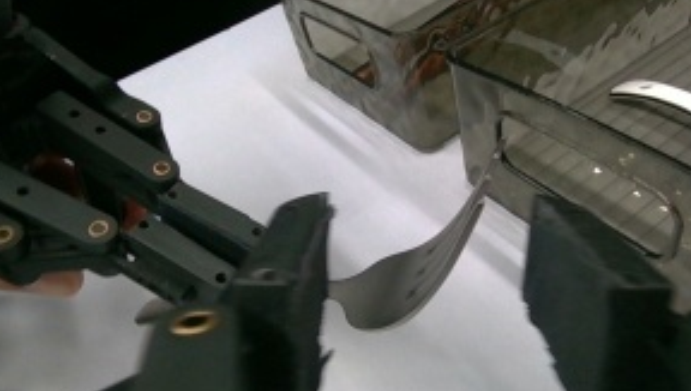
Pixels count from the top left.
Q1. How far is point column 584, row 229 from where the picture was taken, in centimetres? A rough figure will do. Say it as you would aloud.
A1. eight centimetres

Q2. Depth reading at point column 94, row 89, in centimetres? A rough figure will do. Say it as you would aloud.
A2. eighteen centimetres

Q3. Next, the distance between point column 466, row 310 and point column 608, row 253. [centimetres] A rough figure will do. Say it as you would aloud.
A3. fifteen centimetres

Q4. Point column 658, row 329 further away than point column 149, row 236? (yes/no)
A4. no

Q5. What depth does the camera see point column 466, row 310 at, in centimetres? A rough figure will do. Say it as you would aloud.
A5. twenty-two centimetres

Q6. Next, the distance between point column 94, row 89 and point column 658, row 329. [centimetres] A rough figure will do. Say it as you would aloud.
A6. seventeen centimetres

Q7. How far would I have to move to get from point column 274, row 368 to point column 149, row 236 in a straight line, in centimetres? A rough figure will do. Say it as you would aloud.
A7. nine centimetres

